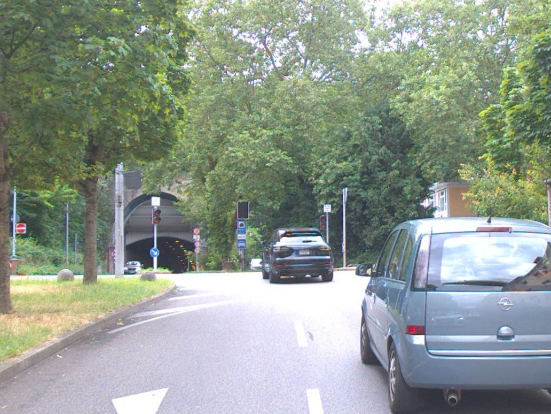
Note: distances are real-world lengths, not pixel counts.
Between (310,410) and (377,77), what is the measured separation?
1811 inches

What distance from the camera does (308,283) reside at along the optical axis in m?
26.6

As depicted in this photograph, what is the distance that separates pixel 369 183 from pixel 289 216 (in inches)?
313

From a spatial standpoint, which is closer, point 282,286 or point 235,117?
point 282,286

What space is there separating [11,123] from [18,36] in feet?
5.84

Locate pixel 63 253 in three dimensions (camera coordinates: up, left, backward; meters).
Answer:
(-3.70, 17.67, -73.92)

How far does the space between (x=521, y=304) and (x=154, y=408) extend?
327 centimetres

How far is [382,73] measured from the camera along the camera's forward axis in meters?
50.2

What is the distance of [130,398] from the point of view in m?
7.86

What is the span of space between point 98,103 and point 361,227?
36.5 m

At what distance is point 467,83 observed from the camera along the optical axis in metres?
43.6

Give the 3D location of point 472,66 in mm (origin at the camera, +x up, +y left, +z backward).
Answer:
(6938, -10208, -44075)

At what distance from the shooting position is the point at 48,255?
68.3 m

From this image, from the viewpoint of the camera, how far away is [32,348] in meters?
10.2

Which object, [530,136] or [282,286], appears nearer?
[530,136]

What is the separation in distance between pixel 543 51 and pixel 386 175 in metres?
32.9

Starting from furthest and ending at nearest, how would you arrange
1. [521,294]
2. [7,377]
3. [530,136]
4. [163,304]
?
[163,304] → [530,136] → [7,377] → [521,294]

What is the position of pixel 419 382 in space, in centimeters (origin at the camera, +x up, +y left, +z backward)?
(-123, -106, -628)

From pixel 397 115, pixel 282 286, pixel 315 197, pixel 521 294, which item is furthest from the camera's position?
pixel 315 197

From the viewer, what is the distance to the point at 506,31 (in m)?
21.4

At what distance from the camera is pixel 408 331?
21.2ft

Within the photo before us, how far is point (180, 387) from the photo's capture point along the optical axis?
27.6 feet

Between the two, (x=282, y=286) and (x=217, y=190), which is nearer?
(x=282, y=286)
